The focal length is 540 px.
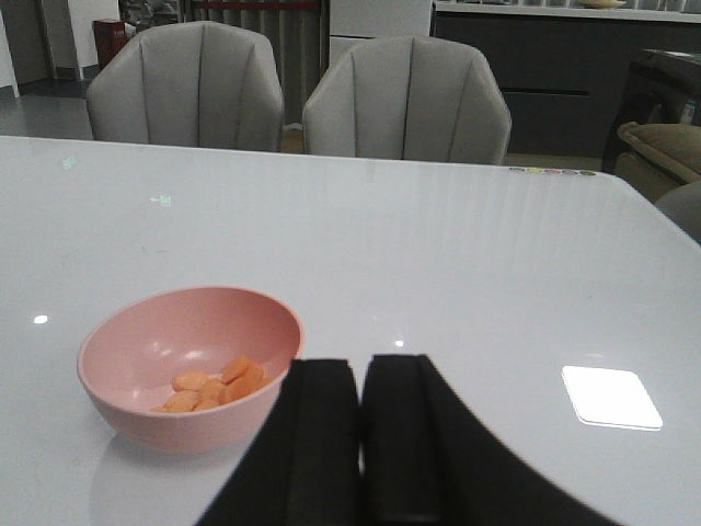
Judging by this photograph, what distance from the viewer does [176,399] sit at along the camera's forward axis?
35.7cm

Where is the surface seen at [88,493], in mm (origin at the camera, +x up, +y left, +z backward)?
(-135, 144, -302)

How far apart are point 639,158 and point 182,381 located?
1517 millimetres

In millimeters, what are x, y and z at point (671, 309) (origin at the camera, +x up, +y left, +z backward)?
(-55, -302, -507)

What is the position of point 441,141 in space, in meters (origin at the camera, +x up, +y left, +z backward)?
(0.262, -0.229, -1.307)

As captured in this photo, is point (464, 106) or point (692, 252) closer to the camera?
point (692, 252)

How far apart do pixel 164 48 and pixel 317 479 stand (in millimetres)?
1456

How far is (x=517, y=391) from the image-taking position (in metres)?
0.39

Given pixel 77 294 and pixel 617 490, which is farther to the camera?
pixel 77 294

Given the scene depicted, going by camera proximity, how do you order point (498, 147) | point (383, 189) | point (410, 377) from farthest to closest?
point (498, 147), point (383, 189), point (410, 377)

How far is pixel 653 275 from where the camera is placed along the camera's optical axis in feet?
1.86

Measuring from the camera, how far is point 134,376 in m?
0.36

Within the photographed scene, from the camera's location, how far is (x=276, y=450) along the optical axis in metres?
0.09

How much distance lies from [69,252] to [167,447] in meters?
0.35

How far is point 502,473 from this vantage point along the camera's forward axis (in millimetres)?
75

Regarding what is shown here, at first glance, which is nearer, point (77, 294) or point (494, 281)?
point (77, 294)

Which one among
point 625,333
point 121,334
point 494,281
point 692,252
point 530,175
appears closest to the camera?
point 121,334

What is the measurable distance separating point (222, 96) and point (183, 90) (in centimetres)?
10.7

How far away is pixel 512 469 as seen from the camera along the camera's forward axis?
77 mm

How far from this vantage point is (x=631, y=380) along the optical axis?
0.41 metres

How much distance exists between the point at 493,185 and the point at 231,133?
0.79m

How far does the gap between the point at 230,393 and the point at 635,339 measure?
0.34 meters

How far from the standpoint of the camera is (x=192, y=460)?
32.4 centimetres
